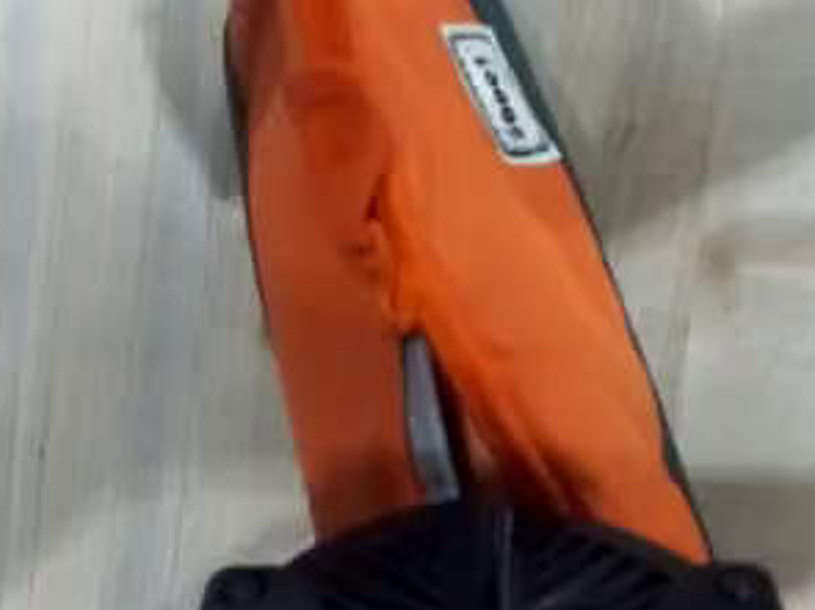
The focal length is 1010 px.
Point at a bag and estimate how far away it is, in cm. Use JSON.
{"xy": [413, 258], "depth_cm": 20.4}
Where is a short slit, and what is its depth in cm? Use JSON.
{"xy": [413, 407], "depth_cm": 19.7}
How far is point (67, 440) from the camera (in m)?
0.30
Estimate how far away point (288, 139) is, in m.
0.21
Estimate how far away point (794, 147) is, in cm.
28.1
